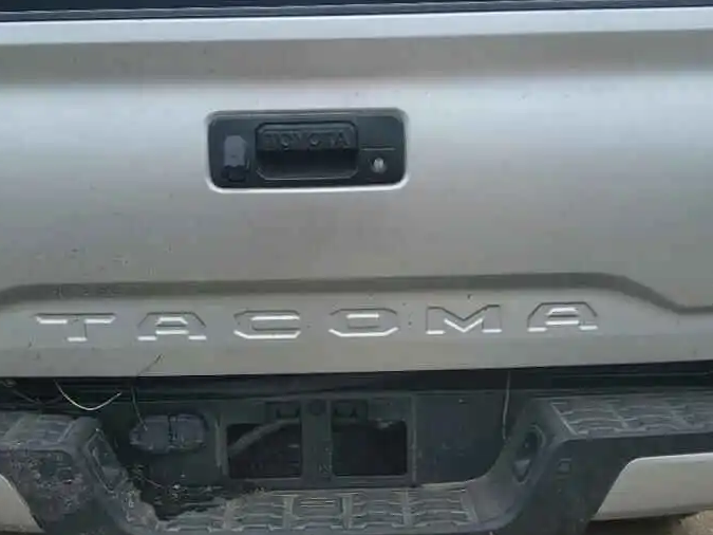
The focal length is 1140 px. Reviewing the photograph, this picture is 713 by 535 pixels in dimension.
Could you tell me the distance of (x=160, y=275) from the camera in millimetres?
2380

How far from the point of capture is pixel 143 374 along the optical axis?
248cm

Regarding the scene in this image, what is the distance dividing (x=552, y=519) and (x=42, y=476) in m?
1.08

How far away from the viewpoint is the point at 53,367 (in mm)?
2463

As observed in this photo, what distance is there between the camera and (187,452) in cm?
261

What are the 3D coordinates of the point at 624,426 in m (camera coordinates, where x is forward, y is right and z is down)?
(2.43, 0.57, 0.34)

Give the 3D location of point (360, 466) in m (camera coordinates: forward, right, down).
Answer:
(2.67, 0.01, 0.47)

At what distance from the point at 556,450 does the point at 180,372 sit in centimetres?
82

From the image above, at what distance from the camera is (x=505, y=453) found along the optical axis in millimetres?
2602

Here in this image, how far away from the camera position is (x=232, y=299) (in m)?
2.43

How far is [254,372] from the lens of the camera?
2479mm

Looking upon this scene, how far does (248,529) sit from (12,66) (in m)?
1.09

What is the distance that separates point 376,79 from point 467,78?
187mm

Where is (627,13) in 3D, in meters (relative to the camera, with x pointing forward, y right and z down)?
(2.33, 0.55, -0.52)

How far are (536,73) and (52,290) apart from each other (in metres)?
1.11

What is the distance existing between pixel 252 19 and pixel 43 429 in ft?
3.24

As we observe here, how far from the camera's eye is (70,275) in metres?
2.38

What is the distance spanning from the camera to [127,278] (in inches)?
93.9
